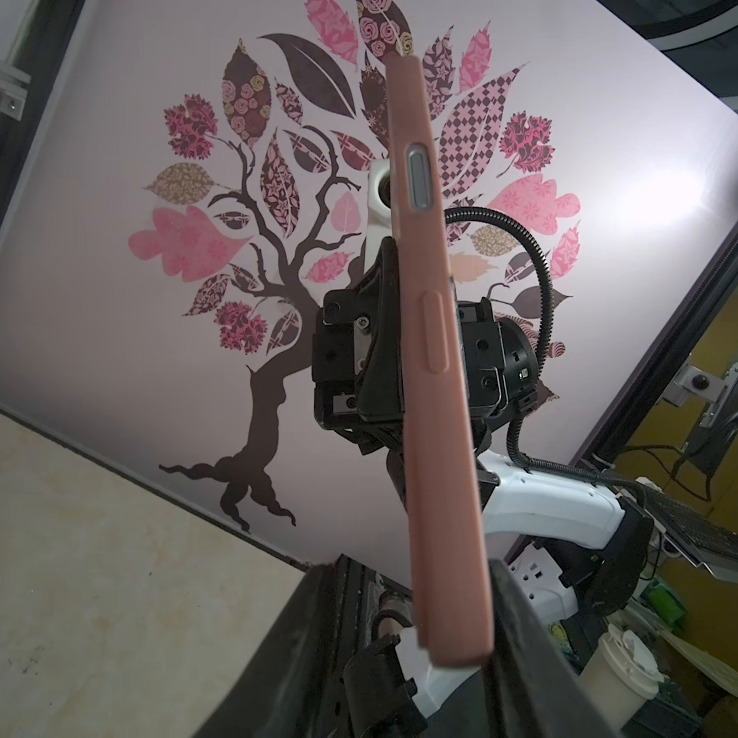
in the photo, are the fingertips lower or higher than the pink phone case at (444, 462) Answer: Lower.
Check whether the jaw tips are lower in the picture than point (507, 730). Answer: No.
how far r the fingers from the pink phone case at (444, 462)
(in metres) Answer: Roughly 0.040 metres.
